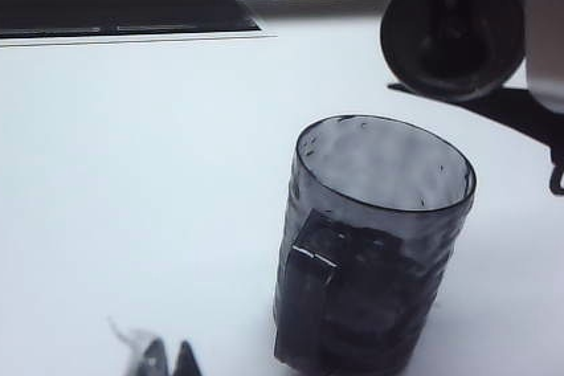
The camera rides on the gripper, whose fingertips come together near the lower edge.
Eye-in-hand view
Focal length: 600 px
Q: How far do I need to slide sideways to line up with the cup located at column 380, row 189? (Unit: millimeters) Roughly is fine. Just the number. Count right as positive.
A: +85
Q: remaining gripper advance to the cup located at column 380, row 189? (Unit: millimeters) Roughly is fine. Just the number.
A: 185
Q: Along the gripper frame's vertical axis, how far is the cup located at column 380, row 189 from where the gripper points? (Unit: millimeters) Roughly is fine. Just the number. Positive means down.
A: +96
